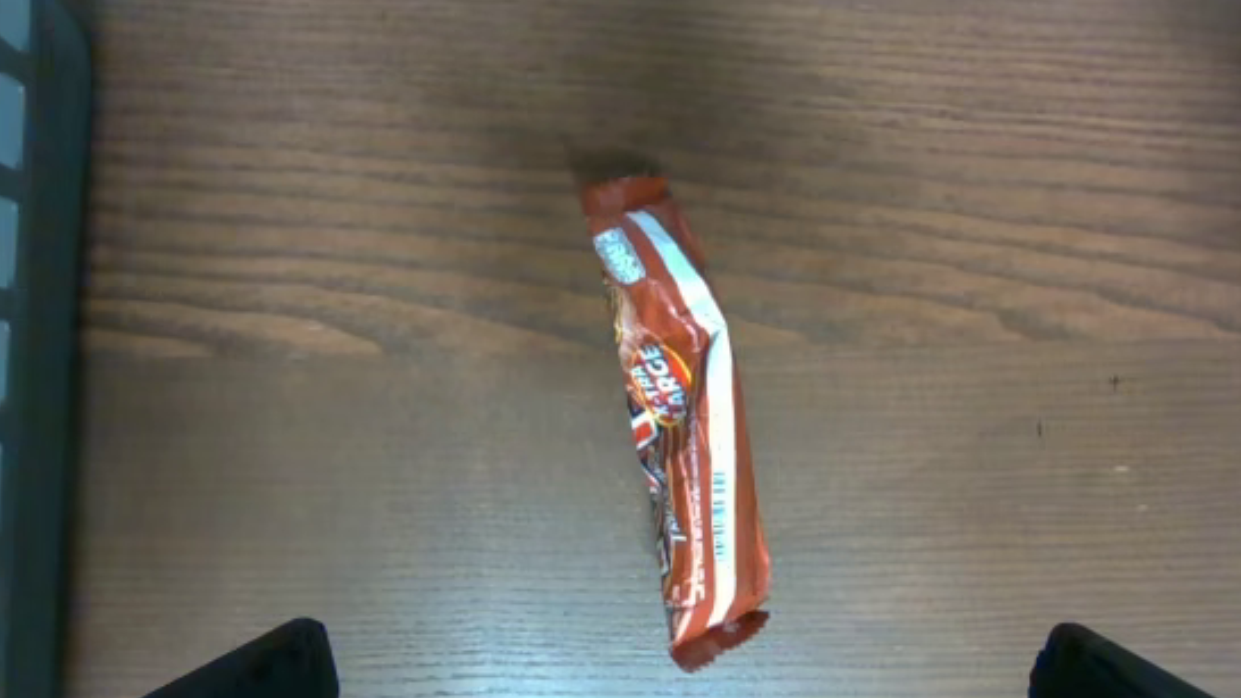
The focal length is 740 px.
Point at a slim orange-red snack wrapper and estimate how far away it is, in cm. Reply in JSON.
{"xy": [676, 351], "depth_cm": 25.8}
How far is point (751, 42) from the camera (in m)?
0.291
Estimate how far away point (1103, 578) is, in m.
0.297
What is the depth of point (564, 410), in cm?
28.0
